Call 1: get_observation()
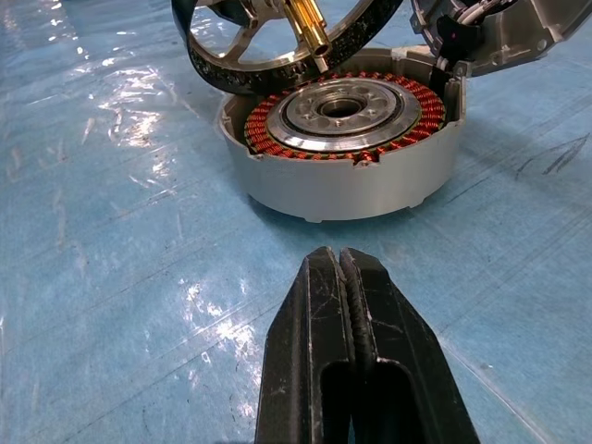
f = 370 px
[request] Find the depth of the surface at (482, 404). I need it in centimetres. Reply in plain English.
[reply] Looks like 9.2 centimetres.
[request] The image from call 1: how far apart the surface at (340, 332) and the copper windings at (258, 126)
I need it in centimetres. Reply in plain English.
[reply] About 10.3 centimetres, straight-line.
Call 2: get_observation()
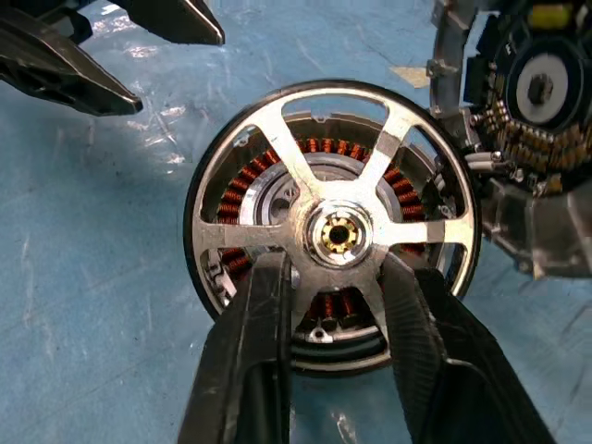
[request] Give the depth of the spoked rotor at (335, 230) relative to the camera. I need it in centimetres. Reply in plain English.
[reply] The camera is 9.7 centimetres from the spoked rotor at (335, 230).
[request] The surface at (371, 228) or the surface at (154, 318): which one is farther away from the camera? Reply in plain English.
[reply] The surface at (154, 318) is more distant.
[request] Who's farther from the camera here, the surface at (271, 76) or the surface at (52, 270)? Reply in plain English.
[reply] Looks like the surface at (271, 76).
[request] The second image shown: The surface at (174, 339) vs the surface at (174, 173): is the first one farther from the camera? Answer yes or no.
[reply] No.
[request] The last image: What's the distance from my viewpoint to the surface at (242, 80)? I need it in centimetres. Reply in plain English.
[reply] Close to 23.3 centimetres.
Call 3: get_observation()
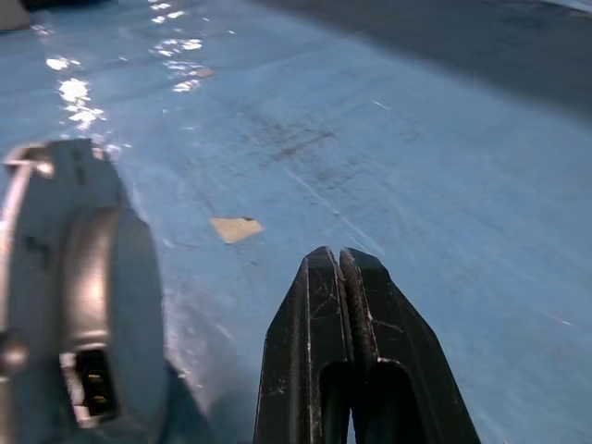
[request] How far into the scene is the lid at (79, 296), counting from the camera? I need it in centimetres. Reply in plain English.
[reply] The lid at (79, 296) sits about 7.5 centimetres away.
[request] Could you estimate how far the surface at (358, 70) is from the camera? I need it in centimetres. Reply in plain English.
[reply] The camera is 35.3 centimetres from the surface at (358, 70).
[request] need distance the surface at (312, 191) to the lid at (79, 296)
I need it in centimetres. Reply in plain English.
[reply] Just about 17.9 centimetres.
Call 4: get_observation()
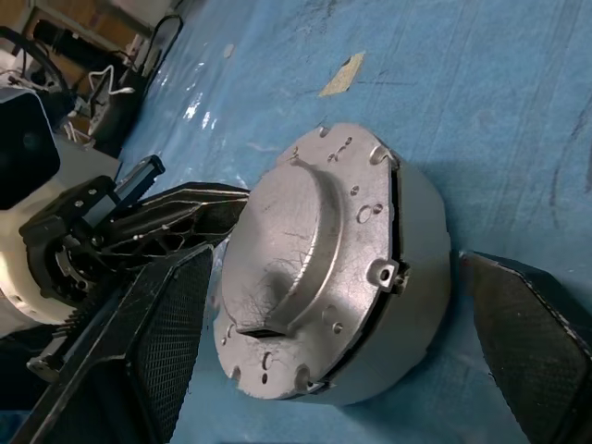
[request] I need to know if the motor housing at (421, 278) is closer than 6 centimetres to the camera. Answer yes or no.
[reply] No.
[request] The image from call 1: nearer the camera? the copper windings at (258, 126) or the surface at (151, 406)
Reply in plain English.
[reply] Pretty sure it's the surface at (151, 406).
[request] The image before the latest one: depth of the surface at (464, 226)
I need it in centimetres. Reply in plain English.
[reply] Approximately 20.8 centimetres.
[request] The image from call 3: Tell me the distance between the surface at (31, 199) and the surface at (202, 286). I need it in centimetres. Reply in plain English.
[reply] Roughly 12.9 centimetres in a straight line.
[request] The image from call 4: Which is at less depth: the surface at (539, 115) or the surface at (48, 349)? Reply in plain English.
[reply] The surface at (539, 115) is nearer the lens.
